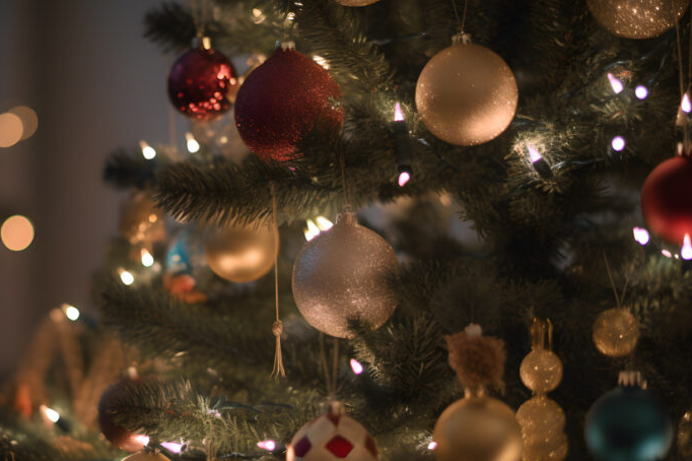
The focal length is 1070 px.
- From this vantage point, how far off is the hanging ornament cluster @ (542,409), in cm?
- The hanging ornament cluster @ (542,409) sits about 74.0 cm away.
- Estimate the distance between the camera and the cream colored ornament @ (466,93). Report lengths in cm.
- Maybe 73.0 cm.
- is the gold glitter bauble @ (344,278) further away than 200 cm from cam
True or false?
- false
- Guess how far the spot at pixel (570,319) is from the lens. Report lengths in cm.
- I'd estimate 80.4 cm.
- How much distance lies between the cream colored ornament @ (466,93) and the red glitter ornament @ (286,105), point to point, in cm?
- About 12.6 cm apart.
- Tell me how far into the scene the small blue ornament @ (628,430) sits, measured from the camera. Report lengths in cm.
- That's 66.7 cm.
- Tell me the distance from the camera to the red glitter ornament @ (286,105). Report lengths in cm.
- Looks like 76.5 cm.
